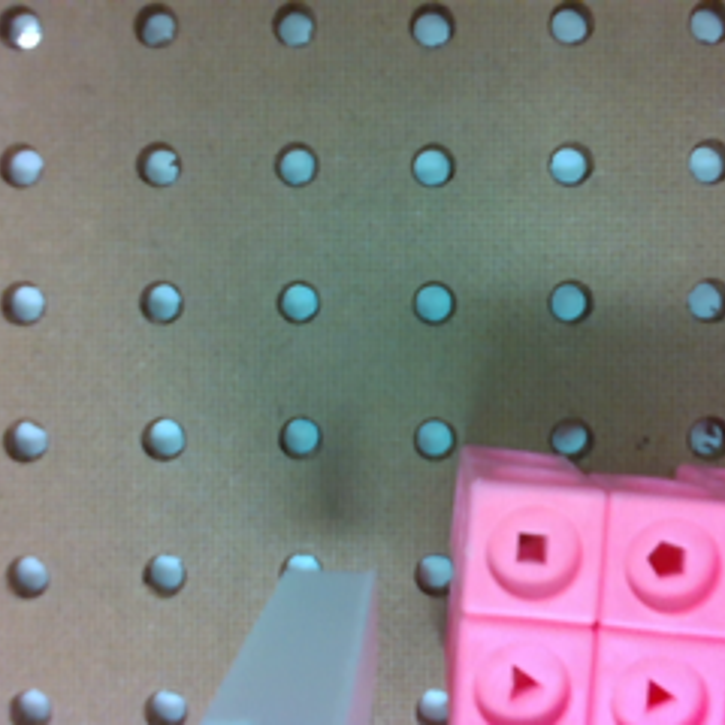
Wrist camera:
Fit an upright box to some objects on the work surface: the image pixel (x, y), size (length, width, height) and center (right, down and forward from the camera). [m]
1. pink plastic block: [527, 536], [0.023, 0.021, 0.040], [0.025, 0.026, 0.150] m

